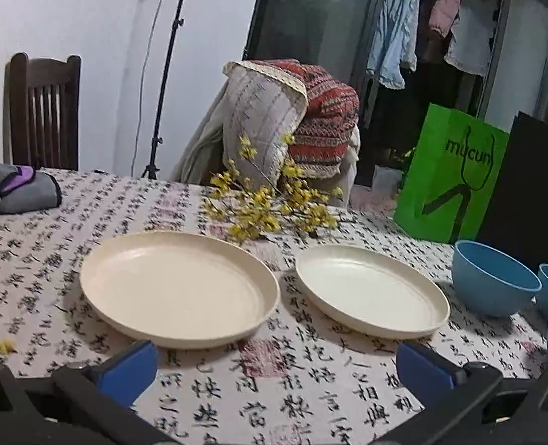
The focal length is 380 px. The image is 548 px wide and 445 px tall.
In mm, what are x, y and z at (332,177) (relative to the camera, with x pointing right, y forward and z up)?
(207, 1328, 162)

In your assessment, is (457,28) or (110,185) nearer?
(110,185)

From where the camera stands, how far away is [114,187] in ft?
2.09

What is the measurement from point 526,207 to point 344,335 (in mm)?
592

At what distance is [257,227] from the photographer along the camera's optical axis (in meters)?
0.57

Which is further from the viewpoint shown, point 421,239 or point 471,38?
point 471,38

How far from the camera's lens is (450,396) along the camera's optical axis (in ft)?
0.24

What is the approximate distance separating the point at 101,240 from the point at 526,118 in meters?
0.83

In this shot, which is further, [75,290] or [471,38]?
[471,38]

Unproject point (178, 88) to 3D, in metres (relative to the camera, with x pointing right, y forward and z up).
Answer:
(-0.466, 1.716, 0.661)

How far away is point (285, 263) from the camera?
50.3 cm

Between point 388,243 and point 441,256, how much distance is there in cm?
11.5

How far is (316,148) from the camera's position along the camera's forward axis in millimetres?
1203

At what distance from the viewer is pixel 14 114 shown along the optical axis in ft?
2.25

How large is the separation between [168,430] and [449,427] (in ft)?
0.72

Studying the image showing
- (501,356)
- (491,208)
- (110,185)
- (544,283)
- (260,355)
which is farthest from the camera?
(491,208)

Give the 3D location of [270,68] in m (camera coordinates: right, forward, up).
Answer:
(-0.012, 1.180, 0.514)

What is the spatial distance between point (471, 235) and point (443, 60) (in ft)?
9.09

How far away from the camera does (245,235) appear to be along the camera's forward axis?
0.54 meters

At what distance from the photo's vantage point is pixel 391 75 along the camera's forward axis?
2.58 m

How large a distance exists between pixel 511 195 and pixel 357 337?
0.57m

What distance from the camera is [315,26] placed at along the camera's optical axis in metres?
1.95

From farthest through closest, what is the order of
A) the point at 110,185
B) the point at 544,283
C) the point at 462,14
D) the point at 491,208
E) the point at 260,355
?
the point at 462,14 > the point at 491,208 > the point at 110,185 > the point at 544,283 > the point at 260,355
